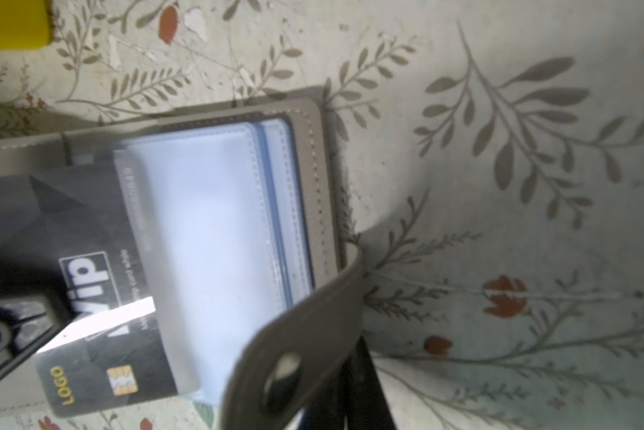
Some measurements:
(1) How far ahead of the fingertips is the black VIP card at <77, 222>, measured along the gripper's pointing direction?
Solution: 0.021 metres
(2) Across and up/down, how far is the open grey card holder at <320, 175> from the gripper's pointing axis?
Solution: left: 0.007 metres and up: 0.048 metres
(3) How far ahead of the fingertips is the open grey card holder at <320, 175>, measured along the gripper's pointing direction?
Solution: 0.019 metres
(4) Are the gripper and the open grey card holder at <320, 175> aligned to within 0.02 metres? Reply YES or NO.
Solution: NO
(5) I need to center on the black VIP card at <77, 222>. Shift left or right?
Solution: left
